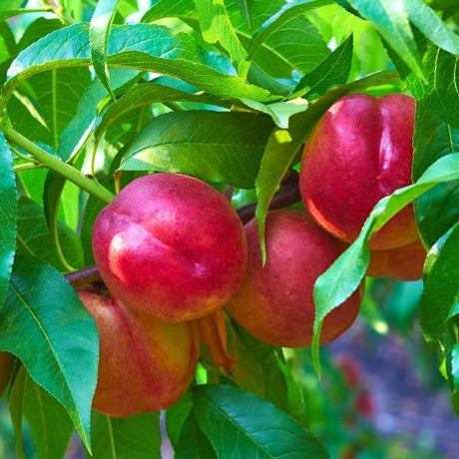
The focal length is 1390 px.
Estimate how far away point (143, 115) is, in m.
0.737
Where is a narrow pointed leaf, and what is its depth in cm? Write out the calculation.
Pixel: (132, 56)
Edges: (24, 50), (277, 98)
Size in pixels = √((277 - 24)² + (98 - 50)²) = 258 px
Actual size ≈ 11.4 cm
Depth = focal length · actual size / size in pixels = 1390 · 11.4 / 258 = 61.4 cm
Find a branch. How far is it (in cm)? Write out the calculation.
Pixel: (244, 217)
Edges: (71, 282), (298, 189)
Size in pixels = √((298 - 71)² + (282 - 189)²) = 245 px
Actual size ≈ 11.8 cm
Depth = focal length · actual size / size in pixels = 1390 · 11.8 / 245 = 66.9 cm
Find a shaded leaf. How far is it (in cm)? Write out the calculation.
Pixel: (202, 145)
Edges: (128, 149), (263, 145)
Size in pixels = √((263 - 128)² + (149 - 145)²) = 135 px
Actual size ≈ 6.2 cm
Depth = focal length · actual size / size in pixels = 1390 · 6.2 / 135 = 63.8 cm
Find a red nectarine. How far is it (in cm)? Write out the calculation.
Pixel: (359, 166)
Edges: (349, 241), (369, 96)
Size in pixels = √((369 - 349)² + (241 - 96)²) = 146 px
Actual size ≈ 6.3 cm
Depth = focal length · actual size / size in pixels = 1390 · 6.3 / 146 = 60.0 cm
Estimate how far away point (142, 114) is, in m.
0.736
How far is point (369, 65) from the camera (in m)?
0.822
